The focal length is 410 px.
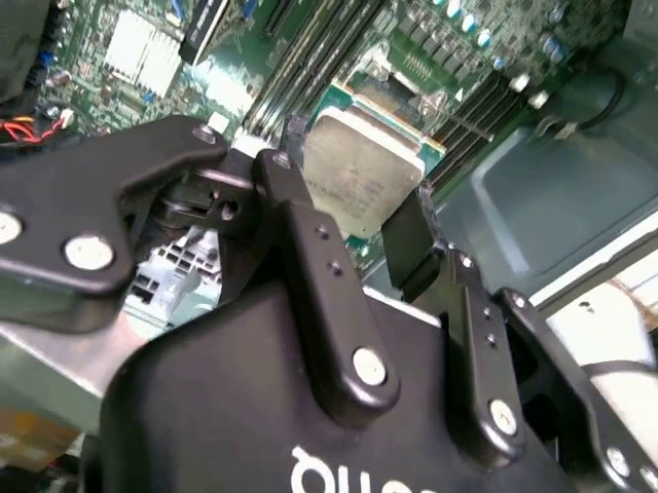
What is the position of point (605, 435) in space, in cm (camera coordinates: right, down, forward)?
(6.1, 4.2, 8.9)

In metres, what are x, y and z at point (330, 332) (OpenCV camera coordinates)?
(0.001, 0.014, 0.068)

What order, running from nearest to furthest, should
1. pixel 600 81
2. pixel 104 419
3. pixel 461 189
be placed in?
pixel 104 419 → pixel 600 81 → pixel 461 189

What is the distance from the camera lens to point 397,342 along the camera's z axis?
8.6 centimetres

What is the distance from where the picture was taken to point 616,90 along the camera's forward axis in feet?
0.788

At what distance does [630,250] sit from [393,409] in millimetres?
178

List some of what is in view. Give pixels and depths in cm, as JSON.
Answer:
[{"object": "cpu", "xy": [359, 169], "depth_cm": 14.5}]

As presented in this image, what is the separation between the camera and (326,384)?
0.064m

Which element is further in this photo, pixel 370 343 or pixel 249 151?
pixel 249 151

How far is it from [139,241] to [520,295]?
4.35 inches

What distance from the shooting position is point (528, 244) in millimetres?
246

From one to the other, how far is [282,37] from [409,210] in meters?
0.188

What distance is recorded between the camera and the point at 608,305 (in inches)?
16.18

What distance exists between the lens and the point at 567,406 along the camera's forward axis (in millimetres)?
98

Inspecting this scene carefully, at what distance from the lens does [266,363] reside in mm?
66

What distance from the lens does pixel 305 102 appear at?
297mm

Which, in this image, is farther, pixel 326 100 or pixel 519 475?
pixel 326 100

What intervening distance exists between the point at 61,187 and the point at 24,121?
0.944 feet
